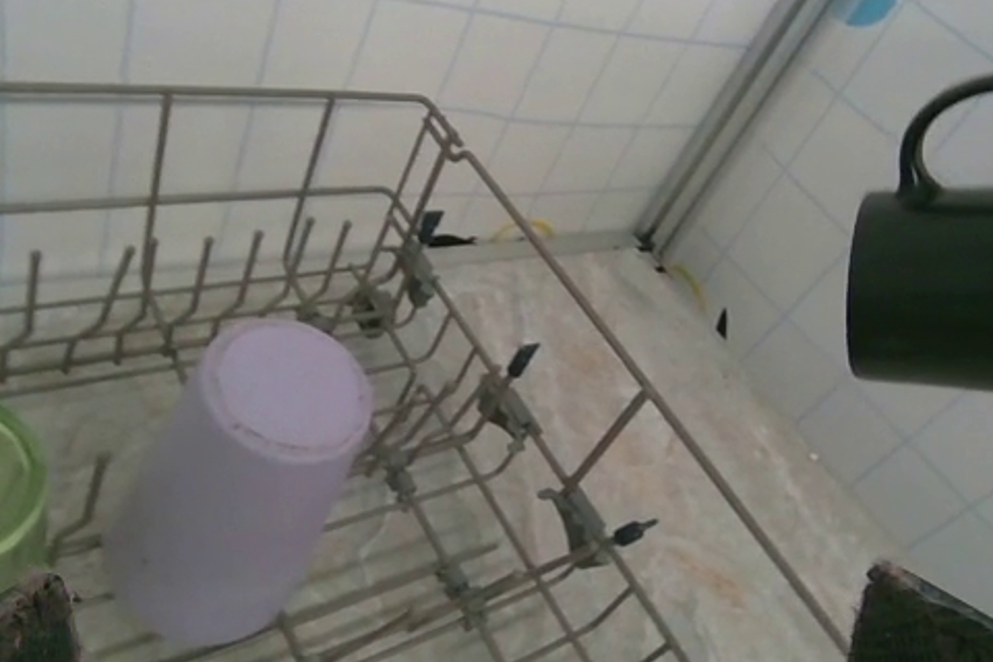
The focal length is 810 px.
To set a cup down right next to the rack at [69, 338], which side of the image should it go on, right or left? Left
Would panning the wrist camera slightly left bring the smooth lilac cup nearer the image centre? Yes
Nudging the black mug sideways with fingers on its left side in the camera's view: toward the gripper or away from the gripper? Away from the gripper
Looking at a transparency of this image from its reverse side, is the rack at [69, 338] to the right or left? Right
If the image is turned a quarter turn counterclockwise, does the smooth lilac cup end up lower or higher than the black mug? Lower
